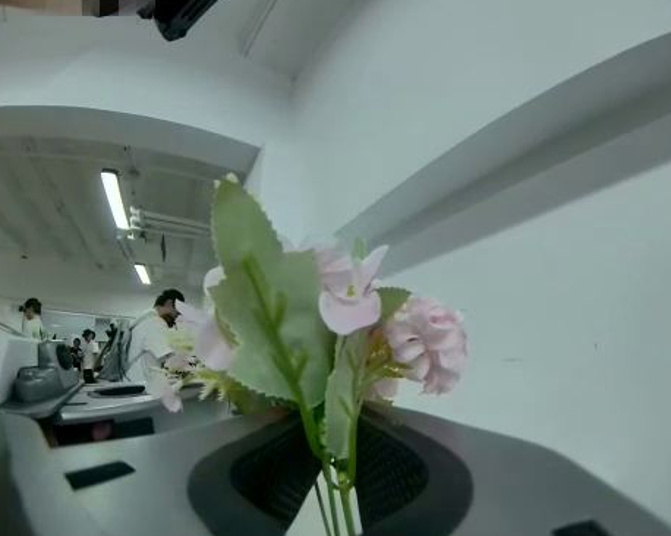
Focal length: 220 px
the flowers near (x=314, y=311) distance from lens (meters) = 0.08
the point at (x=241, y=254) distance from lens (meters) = 0.08
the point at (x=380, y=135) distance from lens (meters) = 0.61
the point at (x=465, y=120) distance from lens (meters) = 0.39
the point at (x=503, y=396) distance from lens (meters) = 0.36
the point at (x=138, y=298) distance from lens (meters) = 4.13
